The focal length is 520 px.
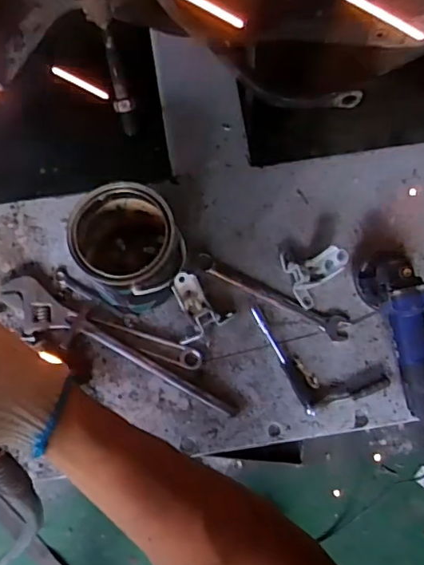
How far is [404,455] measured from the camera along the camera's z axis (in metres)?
1.316

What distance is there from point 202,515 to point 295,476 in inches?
43.76

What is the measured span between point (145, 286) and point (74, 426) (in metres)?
0.520

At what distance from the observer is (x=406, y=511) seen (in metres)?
1.266

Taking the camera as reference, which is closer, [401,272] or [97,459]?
[97,459]

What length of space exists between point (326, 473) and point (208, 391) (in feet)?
2.064

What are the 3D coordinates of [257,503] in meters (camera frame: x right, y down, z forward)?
(0.031, 0.152, 0.340)

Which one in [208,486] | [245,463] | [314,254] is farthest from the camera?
[245,463]

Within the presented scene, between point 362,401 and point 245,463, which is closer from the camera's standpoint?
point 362,401

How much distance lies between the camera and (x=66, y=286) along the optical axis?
36.19 inches

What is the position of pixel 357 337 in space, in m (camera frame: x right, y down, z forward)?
(0.251, 0.096, 0.886)

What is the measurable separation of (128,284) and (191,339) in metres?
0.156

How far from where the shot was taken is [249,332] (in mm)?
894

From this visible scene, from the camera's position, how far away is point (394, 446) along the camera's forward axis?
1327 millimetres

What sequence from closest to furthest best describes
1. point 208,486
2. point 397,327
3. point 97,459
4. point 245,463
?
1. point 97,459
2. point 208,486
3. point 397,327
4. point 245,463

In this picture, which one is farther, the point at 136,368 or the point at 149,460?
the point at 136,368

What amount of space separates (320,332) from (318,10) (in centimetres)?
46.6

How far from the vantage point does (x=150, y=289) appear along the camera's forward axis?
31.81 inches

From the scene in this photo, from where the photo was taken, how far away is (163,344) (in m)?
0.875

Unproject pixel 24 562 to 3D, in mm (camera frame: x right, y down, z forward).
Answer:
(-468, 695, 1220)

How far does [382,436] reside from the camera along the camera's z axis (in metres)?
1.334

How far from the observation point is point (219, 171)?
3.281 ft

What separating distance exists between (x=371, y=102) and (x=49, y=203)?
1145 millimetres
